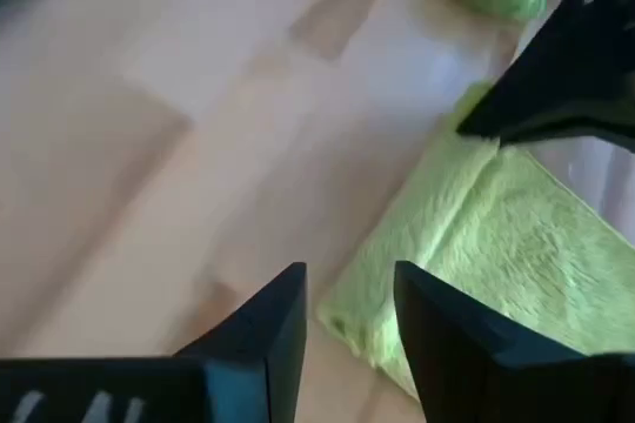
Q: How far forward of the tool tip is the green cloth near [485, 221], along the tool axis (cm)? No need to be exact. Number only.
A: 10
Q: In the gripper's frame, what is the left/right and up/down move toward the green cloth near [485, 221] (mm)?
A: right 84 / down 22
